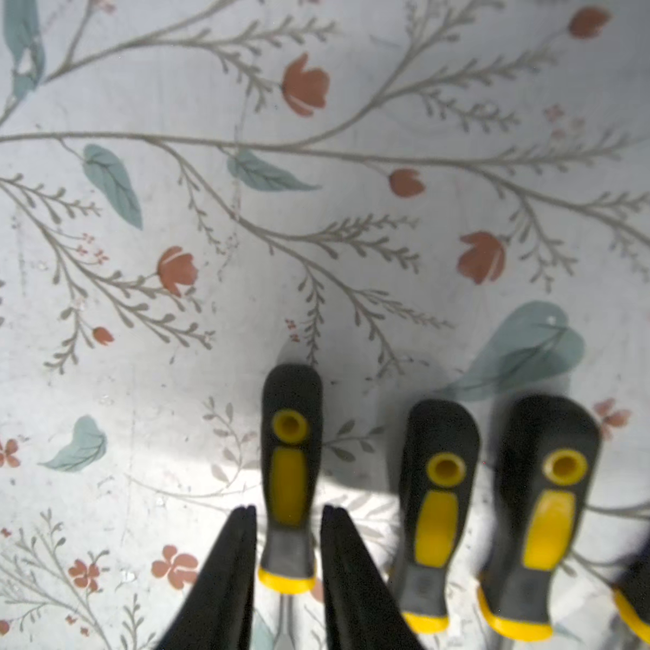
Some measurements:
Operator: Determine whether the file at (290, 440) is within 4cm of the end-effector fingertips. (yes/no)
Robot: yes
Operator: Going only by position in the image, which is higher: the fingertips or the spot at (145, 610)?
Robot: the fingertips
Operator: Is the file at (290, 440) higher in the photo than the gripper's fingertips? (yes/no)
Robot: yes
